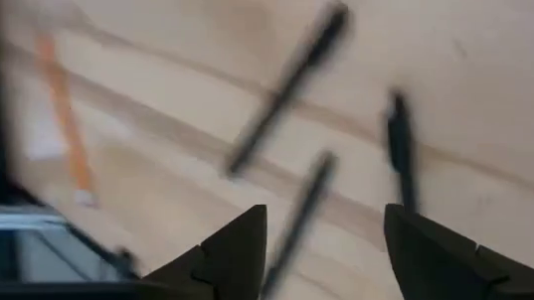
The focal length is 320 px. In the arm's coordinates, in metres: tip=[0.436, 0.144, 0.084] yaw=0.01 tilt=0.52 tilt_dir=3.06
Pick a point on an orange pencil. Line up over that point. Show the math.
Orange pencil: pixel (55, 75)
Going straight down, the gripper lands at: (389, 153)
Error right in the image ~ -0.335 m
Error up in the image ~ 0.037 m
Image right, in the arm's axes = (cos(yaw), sin(yaw)) = (cos(0.01), sin(0.01)) = (1.000, 0.010)
Image up, in the arm's axes = (-sin(yaw), cos(yaw)) = (-0.010, 1.000)
Move = error right * image right + error up * image up = -0.335 * (1.000, 0.010) + 0.037 * (-0.010, 1.000) = (-0.335, 0.034) m
New position = tip + move = (0.436, 0.144) + (-0.335, 0.034) = (0.101, 0.178) m
Distance to move = sqrt((-0.335)**2 + 0.034**2) = 0.337 m
Lined up before moving (within 0.02 m)? 0.337 >= 0.02, so no
